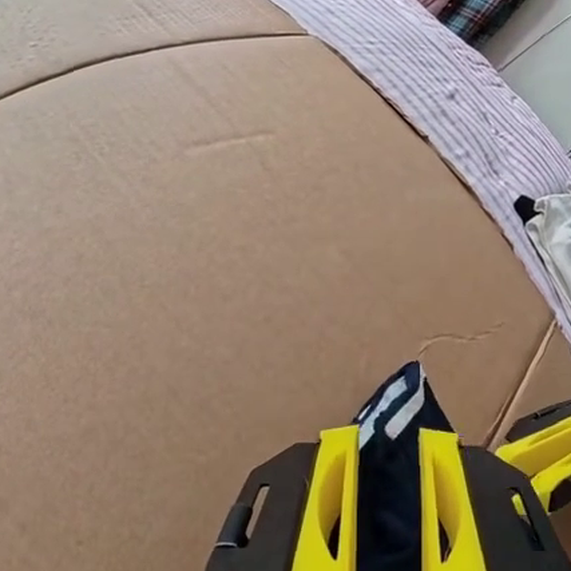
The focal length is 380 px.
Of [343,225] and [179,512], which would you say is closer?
[179,512]

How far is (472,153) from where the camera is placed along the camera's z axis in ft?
2.03

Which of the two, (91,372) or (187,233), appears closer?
(91,372)

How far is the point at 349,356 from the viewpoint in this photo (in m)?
0.28

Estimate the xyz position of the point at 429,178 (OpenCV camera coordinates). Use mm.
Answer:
(168, -141, 453)

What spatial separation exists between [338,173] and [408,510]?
31.6 centimetres

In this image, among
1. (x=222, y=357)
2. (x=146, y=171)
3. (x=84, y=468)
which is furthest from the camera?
(x=146, y=171)

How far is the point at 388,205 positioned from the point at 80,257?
28.3 centimetres

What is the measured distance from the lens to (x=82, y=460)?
183mm

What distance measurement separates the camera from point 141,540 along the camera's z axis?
168 mm

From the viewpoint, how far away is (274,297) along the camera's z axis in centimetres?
28.1

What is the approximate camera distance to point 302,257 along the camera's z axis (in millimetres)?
309

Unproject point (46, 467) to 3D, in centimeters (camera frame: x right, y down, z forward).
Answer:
(-13.8, 8.3, 17.4)

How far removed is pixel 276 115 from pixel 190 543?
38.7 cm

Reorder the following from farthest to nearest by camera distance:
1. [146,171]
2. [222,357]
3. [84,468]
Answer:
[146,171] → [222,357] → [84,468]

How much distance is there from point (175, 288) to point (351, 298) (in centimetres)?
13.5

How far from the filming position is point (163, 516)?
0.18 meters

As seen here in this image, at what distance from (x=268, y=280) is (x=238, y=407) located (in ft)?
0.32

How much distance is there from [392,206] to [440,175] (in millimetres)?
132

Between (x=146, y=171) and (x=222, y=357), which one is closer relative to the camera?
(x=222, y=357)

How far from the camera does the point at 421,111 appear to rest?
2.000ft

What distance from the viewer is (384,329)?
304mm

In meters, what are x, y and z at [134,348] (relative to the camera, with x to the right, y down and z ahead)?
(-0.093, 0.032, 0.227)
